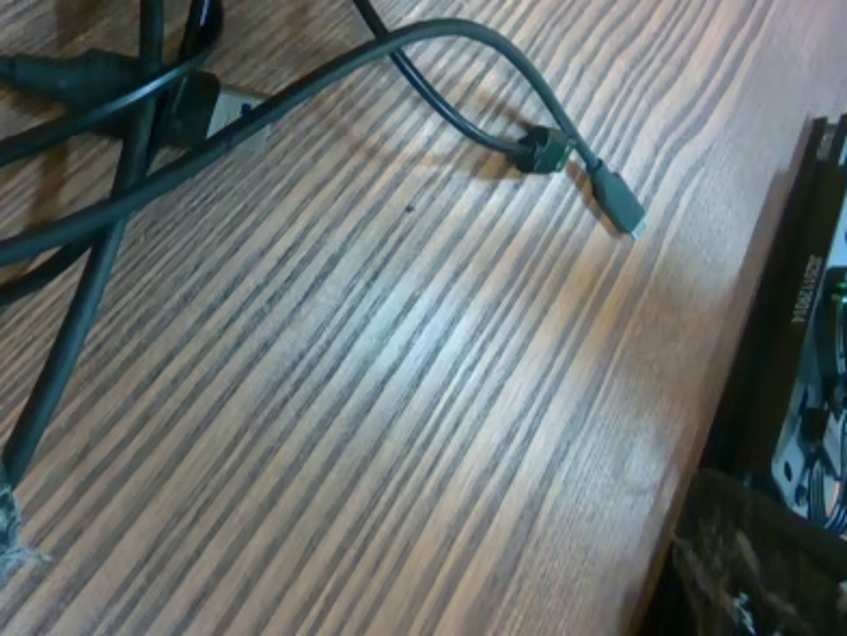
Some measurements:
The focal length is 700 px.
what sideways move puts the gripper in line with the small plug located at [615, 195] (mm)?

Right by 96 mm.

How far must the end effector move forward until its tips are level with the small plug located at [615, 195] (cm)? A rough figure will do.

17 cm.

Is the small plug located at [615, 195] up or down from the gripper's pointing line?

Down.

